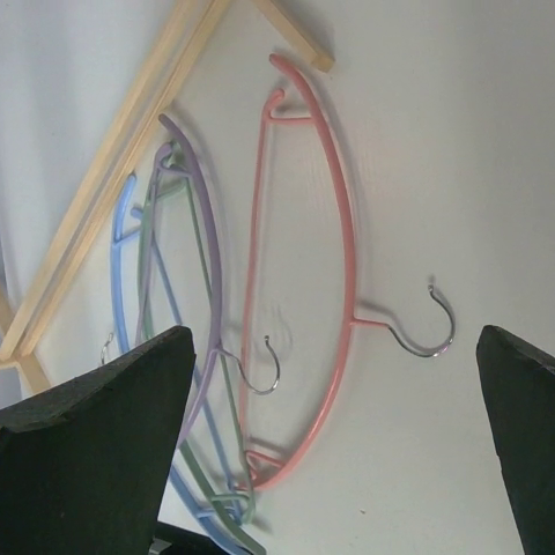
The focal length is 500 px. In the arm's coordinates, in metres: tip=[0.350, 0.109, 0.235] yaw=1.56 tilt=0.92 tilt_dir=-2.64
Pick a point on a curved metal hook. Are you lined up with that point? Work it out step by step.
Curved metal hook: pixel (427, 353)
Where the gripper would land, going straight down: (517, 267)
Gap right in the image ≈ -0.064 m
Gap up in the image ≈ -0.071 m
Image right, in the arm's axes = (cos(yaw), sin(yaw)) = (cos(1.56), sin(1.56)) = (0.011, 1.000)
Image up, in the arm's axes = (-sin(yaw), cos(yaw)) = (-1.000, 0.011)
Move = gap right × image right + gap up × image up = -0.064 × (0.011, 1.000) + (-0.071) × (-1.000, 0.011) = (0.070, -0.065) m
Goal = tip + move = (0.350, 0.109) + (0.070, -0.065) = (0.420, 0.044) m
Length of the move = √(0.070² + (-0.065)²) = 0.096 m
Lined up (within 0.02 m)? 0.096 ≥ 0.02, so no
